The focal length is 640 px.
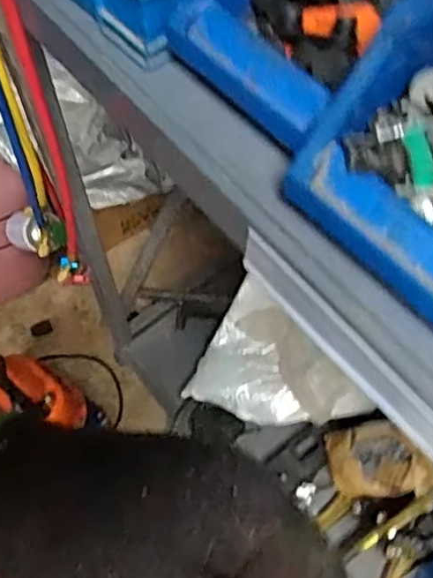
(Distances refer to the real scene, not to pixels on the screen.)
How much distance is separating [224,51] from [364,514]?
0.964m

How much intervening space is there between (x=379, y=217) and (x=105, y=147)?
3.264 feet

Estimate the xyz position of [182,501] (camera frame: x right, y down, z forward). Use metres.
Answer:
(-0.010, 0.065, 0.193)

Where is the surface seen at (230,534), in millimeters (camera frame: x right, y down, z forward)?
(5, 77, 198)

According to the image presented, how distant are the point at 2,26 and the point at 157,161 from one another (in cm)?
70.7

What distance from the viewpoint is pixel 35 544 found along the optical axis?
183 mm

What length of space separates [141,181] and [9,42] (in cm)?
71.1

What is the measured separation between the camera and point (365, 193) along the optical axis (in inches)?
15.07

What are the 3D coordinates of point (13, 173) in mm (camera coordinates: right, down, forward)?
(-390, -222, 1247)

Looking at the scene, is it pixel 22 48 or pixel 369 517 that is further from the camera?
pixel 369 517

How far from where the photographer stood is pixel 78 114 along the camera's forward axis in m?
1.232

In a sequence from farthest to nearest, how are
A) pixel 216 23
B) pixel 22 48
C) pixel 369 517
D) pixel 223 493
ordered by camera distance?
pixel 369 517 > pixel 22 48 > pixel 216 23 > pixel 223 493

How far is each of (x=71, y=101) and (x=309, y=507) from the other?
0.885 meters

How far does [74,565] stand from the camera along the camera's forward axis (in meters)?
0.181

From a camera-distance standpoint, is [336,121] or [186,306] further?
[186,306]

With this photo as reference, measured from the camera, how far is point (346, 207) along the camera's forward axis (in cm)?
38.8

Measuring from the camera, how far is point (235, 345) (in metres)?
1.229

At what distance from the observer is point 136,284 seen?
1256 mm

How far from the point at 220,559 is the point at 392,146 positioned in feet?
0.917

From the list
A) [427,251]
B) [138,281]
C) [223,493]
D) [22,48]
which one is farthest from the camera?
[138,281]

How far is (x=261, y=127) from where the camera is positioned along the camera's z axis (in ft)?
1.480

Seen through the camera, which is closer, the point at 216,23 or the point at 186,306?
the point at 216,23

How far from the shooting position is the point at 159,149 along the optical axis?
1319 mm
